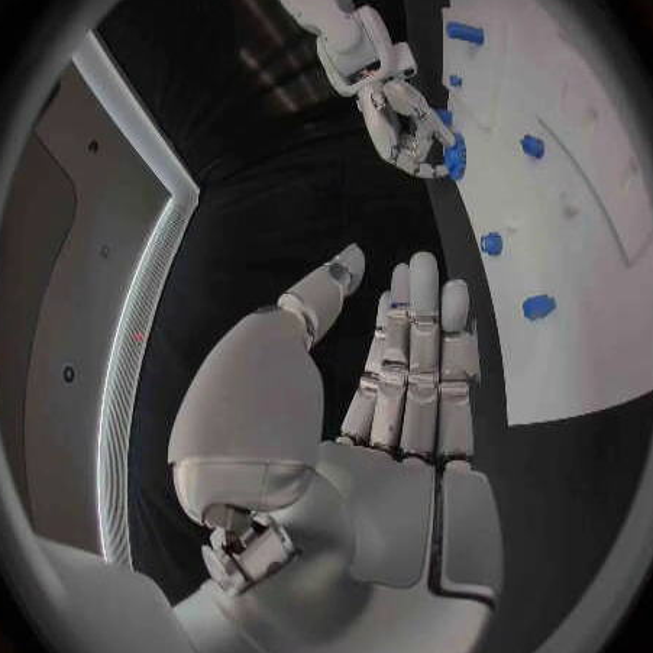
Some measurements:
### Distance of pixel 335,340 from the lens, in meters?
0.651 m

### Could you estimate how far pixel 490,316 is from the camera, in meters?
0.207 m

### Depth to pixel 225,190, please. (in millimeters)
1292 mm

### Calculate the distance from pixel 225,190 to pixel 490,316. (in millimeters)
1707 mm

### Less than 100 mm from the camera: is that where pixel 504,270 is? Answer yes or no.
no

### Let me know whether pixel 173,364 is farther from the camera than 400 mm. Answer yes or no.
yes

